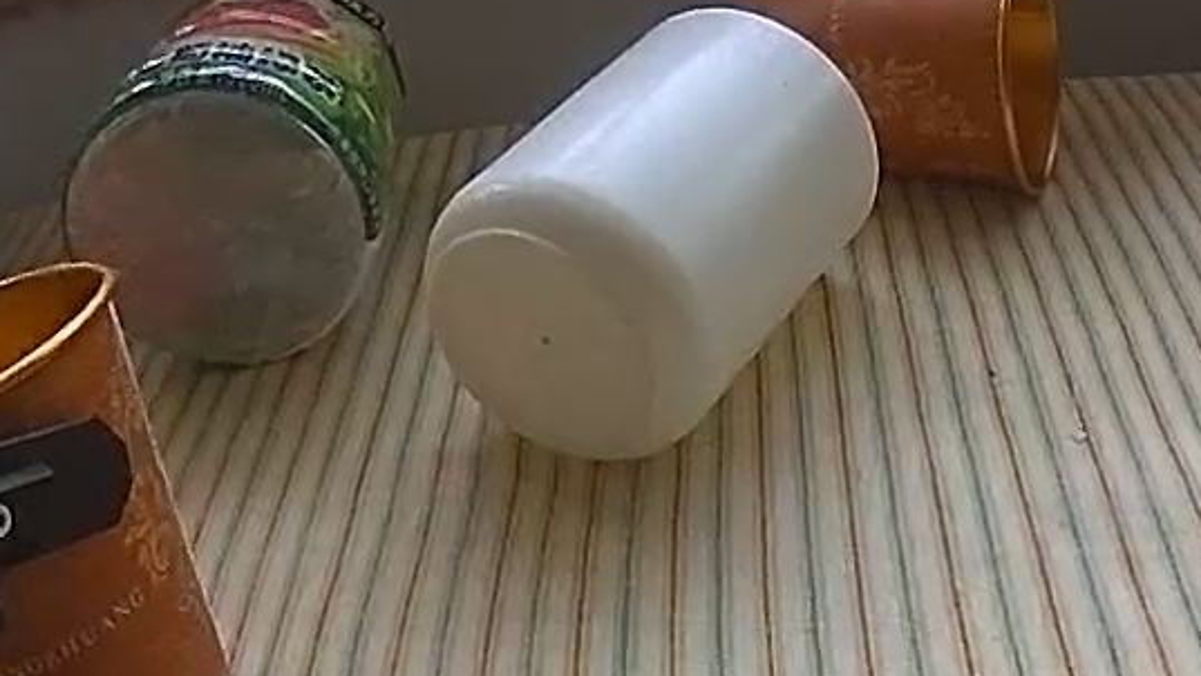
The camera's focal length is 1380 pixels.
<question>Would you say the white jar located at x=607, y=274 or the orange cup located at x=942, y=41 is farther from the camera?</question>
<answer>I think the orange cup.</answer>
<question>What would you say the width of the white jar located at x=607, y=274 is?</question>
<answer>My estimate is 6.9 cm.</answer>
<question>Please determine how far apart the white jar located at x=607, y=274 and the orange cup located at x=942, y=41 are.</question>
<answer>Around 13.6 cm, point to point.</answer>
